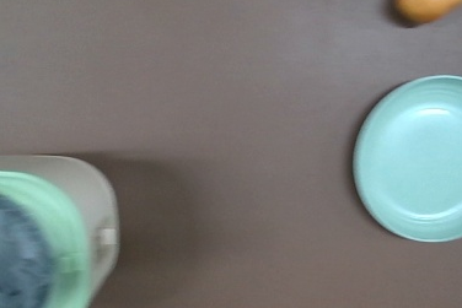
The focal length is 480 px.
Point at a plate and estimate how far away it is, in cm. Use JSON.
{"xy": [440, 144], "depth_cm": 56.9}
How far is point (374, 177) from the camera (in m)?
0.567
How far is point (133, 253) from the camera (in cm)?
57.9
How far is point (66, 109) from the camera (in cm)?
53.9
